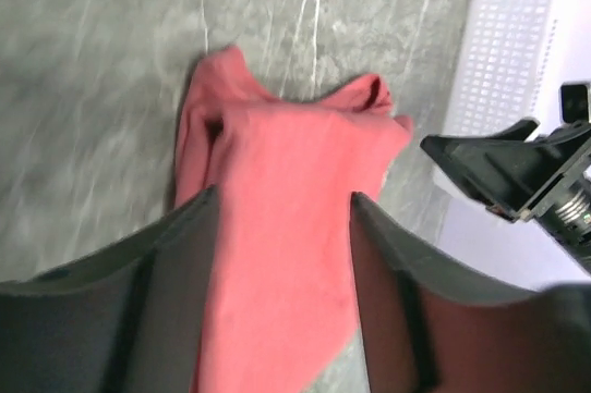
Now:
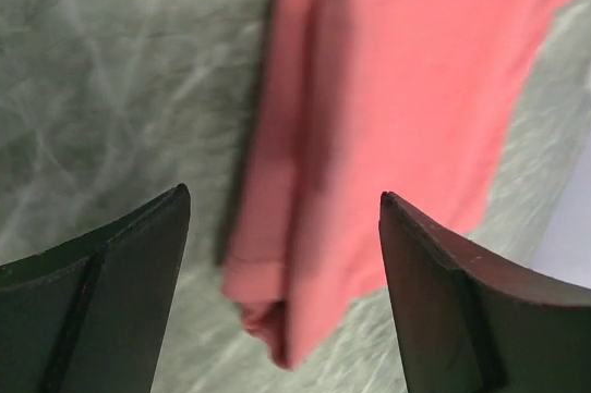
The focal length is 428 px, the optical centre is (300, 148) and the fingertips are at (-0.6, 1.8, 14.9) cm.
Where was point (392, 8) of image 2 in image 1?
[258, 189]
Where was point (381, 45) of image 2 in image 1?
[253, 214]
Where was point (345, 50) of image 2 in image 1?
[227, 223]
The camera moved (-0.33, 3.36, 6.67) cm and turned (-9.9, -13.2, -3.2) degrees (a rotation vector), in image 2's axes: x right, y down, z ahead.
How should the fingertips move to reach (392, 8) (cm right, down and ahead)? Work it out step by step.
In image 1: (258, 189)
Lens distortion: small
Corrected for the turn = (258, 189) rotated by (9.9, 13.2, 3.2) degrees = (357, 115)
Parallax in y = 115 - 8 = 107 px
Pixels from centre = 115 - 148 = -33 px
Depth = (focal length * move down - pixels from centre * move ahead) / parallax = (428 * 3.36 - (-33) * 6.67) / 107 = (1438.08 - (-220.11)) / 107 = 1658.19 / 107 = 15.5 cm
Right of the camera = (x - centre x) * depth / focal length = (392 - 300) * 15.5 / 428 = 3.3 cm
Down from the camera = (y - centre y) * depth / focal length = (8 - 148) * 15.5 / 428 = -5.1 cm
Offset = (right, down, depth) - fingertips = (3.3, -5.1, 15.5) - (-0.6, 1.8, 14.9) = (3.9, -6.9, 0.6) cm
Between the fingers? no
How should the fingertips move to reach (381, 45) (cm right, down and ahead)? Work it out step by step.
In image 1: (253, 214)
Lens distortion: small
Corrected for the turn = (253, 214) rotated by (9.9, 13.2, 3.2) degrees = (351, 139)
Parallax in y = 139 - 45 = 94 px
Pixels from centre = 139 - 148 = -9 px
Depth = (focal length * move down - pixels from centre * move ahead) / parallax = (428 * 3.36 - (-9) * 6.67) / 94 = (1438.08 - (-60.03)) / 94 = 1498.11 / 94 = 15.9 cm
Right of the camera = (x - centre x) * depth / focal length = (381 - 300) * 15.9 / 428 = 3.0 cm
Down from the camera = (y - centre y) * depth / focal length = (45 - 148) * 15.9 / 428 = -3.8 cm
Offset = (right, down, depth) - fingertips = (3.0, -3.8, 15.9) - (-0.6, 1.8, 14.9) = (3.6, -5.6, 1.0) cm
Between the fingers? no
